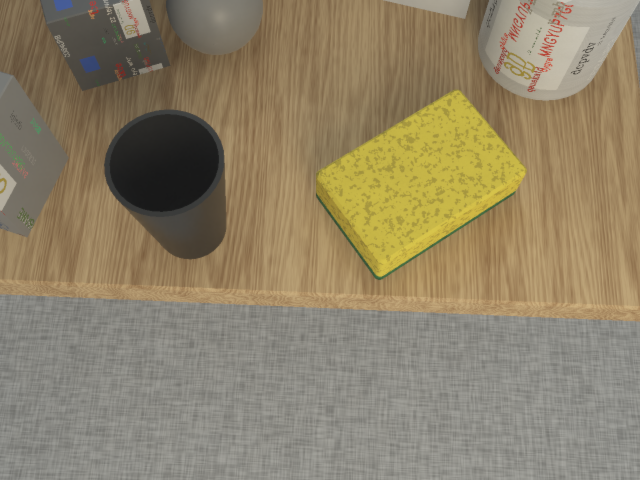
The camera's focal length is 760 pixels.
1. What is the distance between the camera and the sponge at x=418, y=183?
47.5 centimeters.
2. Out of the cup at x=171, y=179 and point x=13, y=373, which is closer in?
The cup at x=171, y=179.
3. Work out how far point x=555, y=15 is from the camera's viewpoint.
44.9 centimeters.
